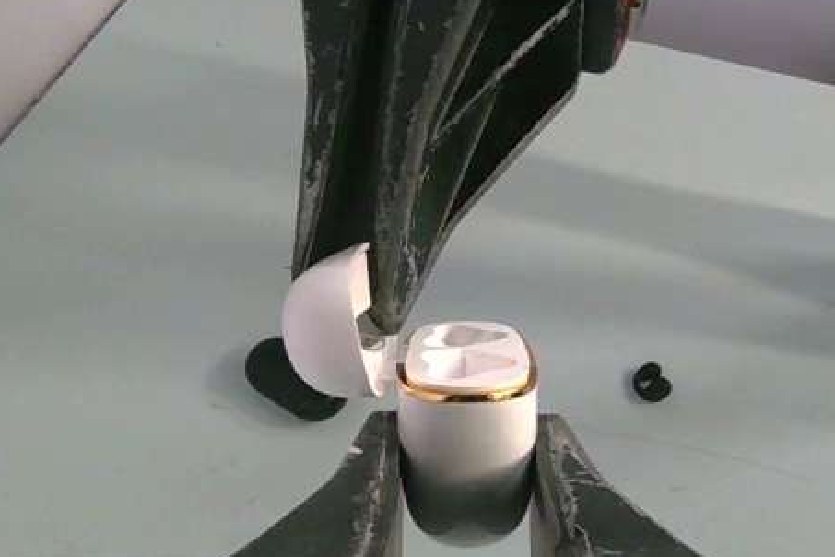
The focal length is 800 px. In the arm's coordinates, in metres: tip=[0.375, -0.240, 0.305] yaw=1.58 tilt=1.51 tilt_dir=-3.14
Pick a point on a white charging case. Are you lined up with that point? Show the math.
White charging case: pixel (469, 410)
Going straight down, the gripper lands at: (478, 432)
Offset right in the picture ≈ -0.003 m
Offset up in the picture ≈ -0.013 m (measured in the arm's xy plane; from this camera angle, the point appears above the landing spot)
Picture right, in the arm's axes = (cos(yaw), sin(yaw)) = (cos(1.58), sin(1.58)) = (-0.009, 1.000)
Picture up, in the arm's axes = (-sin(yaw), cos(yaw)) = (-1.000, -0.009)
Move = offset right × picture right + offset up × picture up = -0.003 × (-0.009, 1.000) + (-0.013) × (-1.000, -0.009) = (0.013, -0.003) m
Target = tip + move = (0.375, -0.240) + (0.013, -0.003) = (0.388, -0.243) m
Distance to move = √(0.013² + (-0.003)²) = 0.013 m
Lined up (within 0.02 m)? 0.013 < 0.02, so yes
